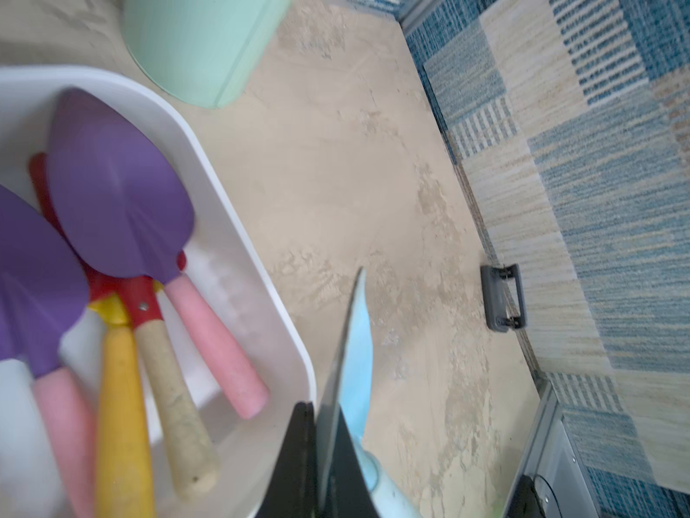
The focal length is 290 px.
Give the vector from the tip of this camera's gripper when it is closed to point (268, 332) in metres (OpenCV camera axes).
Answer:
(-0.047, 0.001, 0.108)

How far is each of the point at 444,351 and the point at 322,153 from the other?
296 mm

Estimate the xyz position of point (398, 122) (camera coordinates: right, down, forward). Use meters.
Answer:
(0.082, -0.203, 0.464)

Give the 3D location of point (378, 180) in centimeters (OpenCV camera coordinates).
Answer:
(4.3, -10.1, 40.0)

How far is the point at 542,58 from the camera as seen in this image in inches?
18.82

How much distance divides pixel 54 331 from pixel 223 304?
0.323 ft

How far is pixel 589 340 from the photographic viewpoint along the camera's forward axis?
1.840 feet

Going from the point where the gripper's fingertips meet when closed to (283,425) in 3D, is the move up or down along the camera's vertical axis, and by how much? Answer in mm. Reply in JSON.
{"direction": "down", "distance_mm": 57}

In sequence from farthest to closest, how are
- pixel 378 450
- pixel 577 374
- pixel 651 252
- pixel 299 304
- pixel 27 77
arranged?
pixel 577 374 → pixel 651 252 → pixel 378 450 → pixel 299 304 → pixel 27 77

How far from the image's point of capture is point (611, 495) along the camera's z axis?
2.049 feet

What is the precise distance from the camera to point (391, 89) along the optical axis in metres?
0.47

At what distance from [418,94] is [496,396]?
489 millimetres

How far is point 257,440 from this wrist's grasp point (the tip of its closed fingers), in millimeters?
130

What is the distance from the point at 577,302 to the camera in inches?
21.84

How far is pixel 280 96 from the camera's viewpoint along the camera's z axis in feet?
1.03

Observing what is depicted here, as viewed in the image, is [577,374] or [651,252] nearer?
[651,252]

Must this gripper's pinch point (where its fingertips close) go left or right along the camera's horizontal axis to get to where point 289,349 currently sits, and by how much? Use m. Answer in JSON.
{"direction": "left", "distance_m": 0.030}

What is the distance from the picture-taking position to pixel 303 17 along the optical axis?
37.1 centimetres

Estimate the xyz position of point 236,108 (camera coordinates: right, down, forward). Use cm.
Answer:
(-10.8, -14.0, 27.5)

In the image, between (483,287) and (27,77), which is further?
(483,287)

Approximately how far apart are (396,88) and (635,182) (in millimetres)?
373

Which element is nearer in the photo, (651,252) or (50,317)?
(50,317)

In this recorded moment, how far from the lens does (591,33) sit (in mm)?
438

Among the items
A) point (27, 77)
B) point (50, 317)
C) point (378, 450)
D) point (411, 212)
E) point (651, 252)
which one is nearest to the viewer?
point (27, 77)

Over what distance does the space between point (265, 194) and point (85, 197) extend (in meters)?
0.15

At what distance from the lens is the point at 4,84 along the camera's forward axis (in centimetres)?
12.0

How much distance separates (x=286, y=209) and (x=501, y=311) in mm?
416
